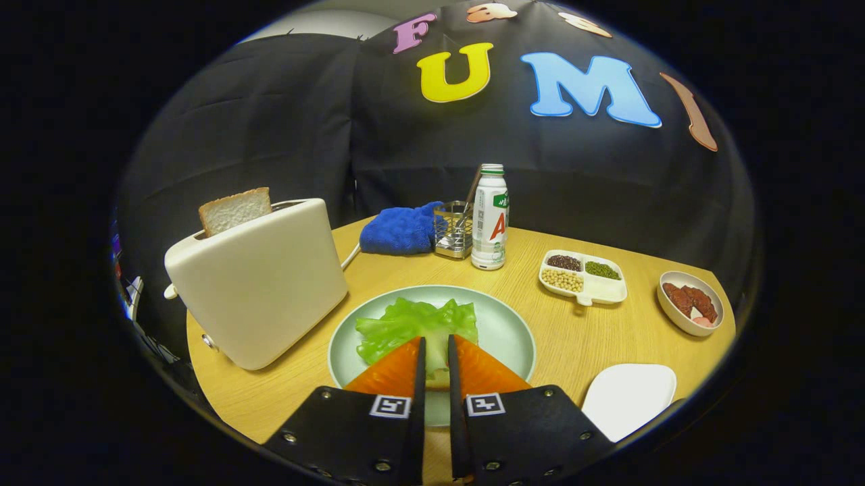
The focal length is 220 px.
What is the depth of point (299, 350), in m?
0.21
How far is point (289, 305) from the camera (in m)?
0.20
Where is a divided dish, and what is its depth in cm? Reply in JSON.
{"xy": [595, 287], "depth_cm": 27.9}
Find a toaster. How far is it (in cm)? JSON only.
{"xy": [260, 283], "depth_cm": 16.5}
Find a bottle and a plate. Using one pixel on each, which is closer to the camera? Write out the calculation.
Bottle: at (490, 219), depth ≈ 34.3 cm
Plate: at (503, 324), depth ≈ 24.1 cm
Compare the depths: 24.1 < 34.3
Answer: plate
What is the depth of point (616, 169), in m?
0.34
